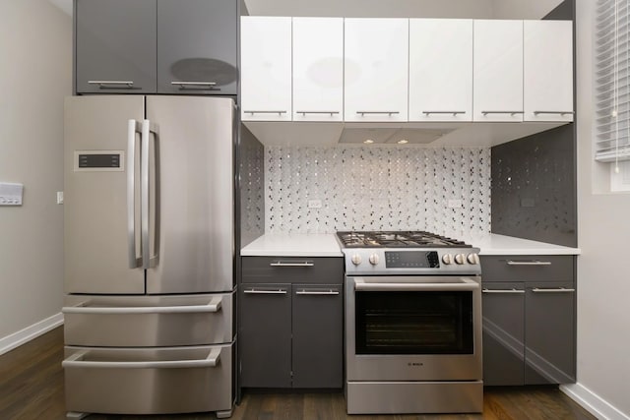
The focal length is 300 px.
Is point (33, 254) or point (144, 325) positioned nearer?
point (144, 325)

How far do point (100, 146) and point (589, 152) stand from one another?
8.91 feet

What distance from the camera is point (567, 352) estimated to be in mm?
1797

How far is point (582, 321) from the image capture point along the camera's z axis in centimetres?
177

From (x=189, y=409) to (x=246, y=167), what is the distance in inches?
55.0

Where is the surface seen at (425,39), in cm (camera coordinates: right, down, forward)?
(68, -104, 185)

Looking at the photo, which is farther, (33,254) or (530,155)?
(33,254)

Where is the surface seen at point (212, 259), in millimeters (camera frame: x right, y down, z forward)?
(-560, 268, 1643)

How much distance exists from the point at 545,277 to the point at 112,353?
2492 mm

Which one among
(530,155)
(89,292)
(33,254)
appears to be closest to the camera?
(89,292)

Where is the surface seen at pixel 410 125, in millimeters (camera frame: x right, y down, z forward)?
(615, -542, 1931)

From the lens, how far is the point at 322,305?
5.74 ft

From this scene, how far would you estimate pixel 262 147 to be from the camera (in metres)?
2.41

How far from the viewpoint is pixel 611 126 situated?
1.65 m

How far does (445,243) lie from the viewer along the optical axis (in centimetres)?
182

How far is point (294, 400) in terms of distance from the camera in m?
1.78

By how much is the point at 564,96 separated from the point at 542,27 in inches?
17.7

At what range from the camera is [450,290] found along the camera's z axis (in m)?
1.64

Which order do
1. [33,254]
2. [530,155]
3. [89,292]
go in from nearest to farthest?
[89,292] → [530,155] → [33,254]

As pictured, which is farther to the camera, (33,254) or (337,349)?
(33,254)

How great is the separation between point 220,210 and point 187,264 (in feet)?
1.11

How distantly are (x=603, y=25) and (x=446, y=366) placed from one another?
6.93ft

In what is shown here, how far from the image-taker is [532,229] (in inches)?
83.9
